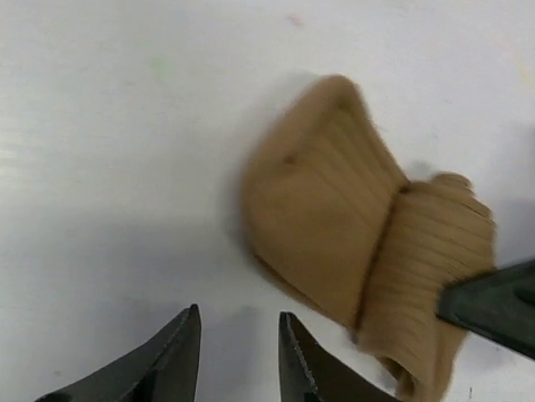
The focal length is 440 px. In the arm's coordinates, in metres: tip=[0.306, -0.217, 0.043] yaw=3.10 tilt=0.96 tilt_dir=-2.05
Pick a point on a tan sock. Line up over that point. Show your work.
Tan sock: at (364, 245)
Going straight down, the gripper lands at: (201, 308)
Gap right in the image: about 0.076 m
Gap up in the image: about 0.027 m
Image right, in the arm's axes = (cos(yaw), sin(yaw)) = (cos(3.10), sin(3.10)) = (-0.999, 0.042)
Image up, in the arm's axes = (-sin(yaw), cos(yaw)) = (-0.042, -0.999)
Move = gap right * image right + gap up * image up = 0.076 * (-0.999, 0.042) + 0.027 * (-0.042, -0.999) = (-0.077, -0.024) m
Target = tip + move = (0.306, -0.217) + (-0.077, -0.024) = (0.229, -0.241) m
Distance to move = sqrt((-0.077)^2 + (-0.024)^2) = 0.081 m
Lined up before the move (within 0.02 m)? 0.081 >= 0.02, so no
